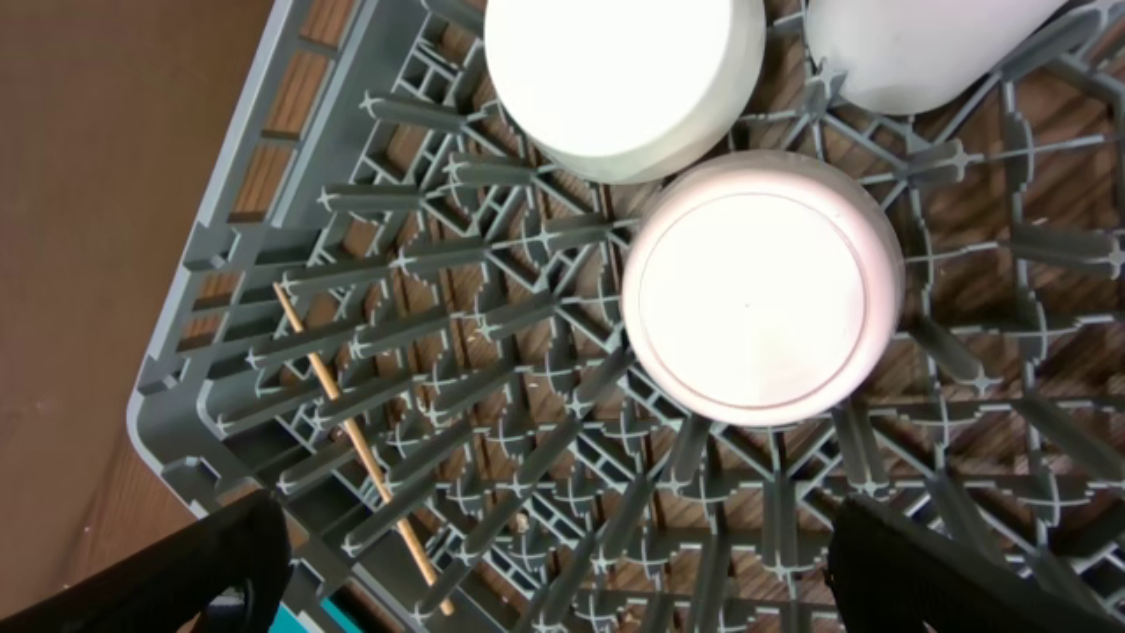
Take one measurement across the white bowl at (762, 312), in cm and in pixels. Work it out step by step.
Physical span ≈ 9.7 cm
Edges: (631, 251), (895, 326)
Apparent span = sqrt((895 - 631)^2 + (326 - 251)^2) = 274 px
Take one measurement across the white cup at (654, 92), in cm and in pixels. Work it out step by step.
Physical span ≈ 10.4 cm
Edges: (496, 92), (751, 92)
Apparent span = 751 - 496 = 255 px
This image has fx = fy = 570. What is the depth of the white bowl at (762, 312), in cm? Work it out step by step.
Distance = focal length * physical span / apparent span = 570 * 9.7 / 274 = 20.2 cm
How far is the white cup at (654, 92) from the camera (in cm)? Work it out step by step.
Distance = focal length * physical span / apparent span = 570 * 10.4 / 255 = 23.2 cm
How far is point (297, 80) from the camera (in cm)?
31.5
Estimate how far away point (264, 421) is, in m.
0.414
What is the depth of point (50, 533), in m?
0.545
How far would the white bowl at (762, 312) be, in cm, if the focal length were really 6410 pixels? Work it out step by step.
Distance = focal length * physical span / apparent span = 6410 * 9.7 / 274 = 226.9 cm
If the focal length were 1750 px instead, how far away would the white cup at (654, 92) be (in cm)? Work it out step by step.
Distance = focal length * physical span / apparent span = 1750 * 10.4 / 255 = 71.4 cm
